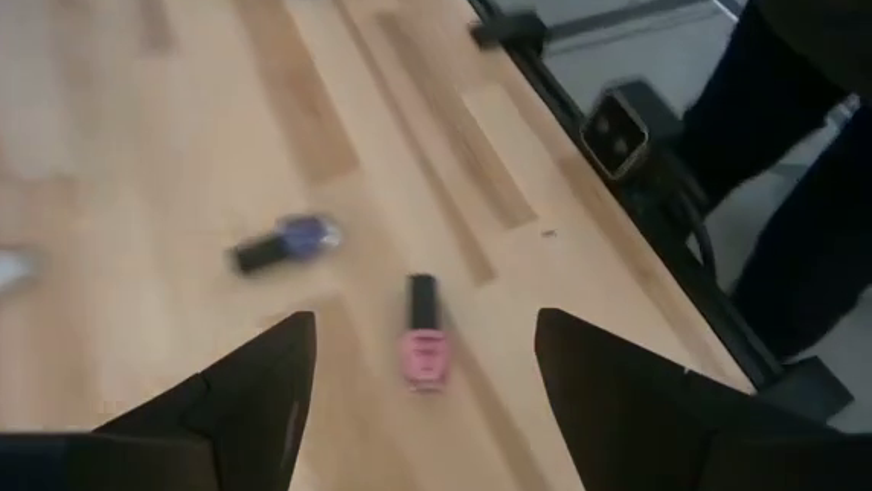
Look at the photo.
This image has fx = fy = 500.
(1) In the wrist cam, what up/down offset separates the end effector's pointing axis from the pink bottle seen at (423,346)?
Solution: Down 8.7 cm
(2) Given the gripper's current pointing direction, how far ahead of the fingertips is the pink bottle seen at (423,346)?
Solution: Roughly 13.1 cm
